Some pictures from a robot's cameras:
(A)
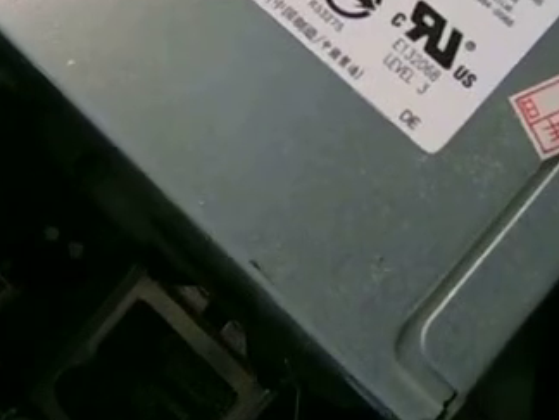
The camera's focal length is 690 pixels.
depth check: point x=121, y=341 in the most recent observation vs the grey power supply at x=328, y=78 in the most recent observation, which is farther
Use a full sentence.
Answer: Comparing how far point x=121, y=341 in the most recent observation and the grey power supply at x=328, y=78 in the most recent observation are from the camera, the farther is point x=121, y=341 in the most recent observation.
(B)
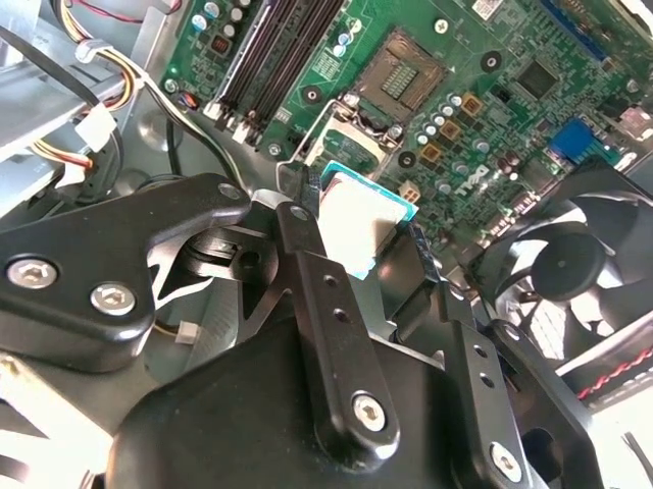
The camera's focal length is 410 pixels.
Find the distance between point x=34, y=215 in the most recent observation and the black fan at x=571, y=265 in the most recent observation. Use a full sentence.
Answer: The segment joining point x=34, y=215 in the most recent observation and the black fan at x=571, y=265 in the most recent observation has a length of 27.6 cm.
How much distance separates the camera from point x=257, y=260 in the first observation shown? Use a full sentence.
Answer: In camera coordinates, point x=257, y=260 in the first observation shown has a depth of 6.2 cm.
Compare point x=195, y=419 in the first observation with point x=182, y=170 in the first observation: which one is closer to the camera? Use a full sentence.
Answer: Looking at point x=195, y=419 in the first observation and point x=182, y=170 in the first observation, what sits nearer the lens is point x=182, y=170 in the first observation.
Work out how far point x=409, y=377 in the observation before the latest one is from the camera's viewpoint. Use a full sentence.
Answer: The camera sees point x=409, y=377 in the observation before the latest one at a depth of 6.0 cm.
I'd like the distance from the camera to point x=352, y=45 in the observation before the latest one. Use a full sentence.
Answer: Point x=352, y=45 in the observation before the latest one lies at roughly 6.6 cm from the camera.
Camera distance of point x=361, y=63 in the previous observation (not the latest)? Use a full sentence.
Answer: Along the camera's viewing axis, point x=361, y=63 in the previous observation (not the latest) is 6.5 cm out.
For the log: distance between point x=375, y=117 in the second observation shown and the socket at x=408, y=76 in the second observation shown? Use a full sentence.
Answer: Taking depth into account, point x=375, y=117 in the second observation shown and the socket at x=408, y=76 in the second observation shown are 3.0 cm apart.
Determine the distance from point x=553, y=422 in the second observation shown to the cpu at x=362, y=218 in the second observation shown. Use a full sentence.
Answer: The real-world distance between point x=553, y=422 in the second observation shown and the cpu at x=362, y=218 in the second observation shown is approximately 8.5 cm.
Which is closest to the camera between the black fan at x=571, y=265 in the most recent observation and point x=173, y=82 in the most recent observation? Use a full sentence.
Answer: Of the black fan at x=571, y=265 in the most recent observation and point x=173, y=82 in the most recent observation, the shallower in depth is the black fan at x=571, y=265 in the most recent observation.
